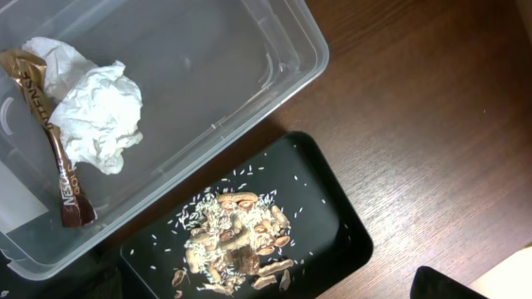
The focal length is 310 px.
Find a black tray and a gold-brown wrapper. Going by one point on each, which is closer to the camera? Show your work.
Black tray: pixel (328, 234), depth ≈ 39.8 cm
Gold-brown wrapper: pixel (24, 66), depth ≈ 26.9 cm
Comparison: 26.9 < 39.8
Closer: gold-brown wrapper
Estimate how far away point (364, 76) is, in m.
0.375
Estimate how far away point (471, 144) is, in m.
0.415
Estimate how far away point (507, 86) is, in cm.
41.1
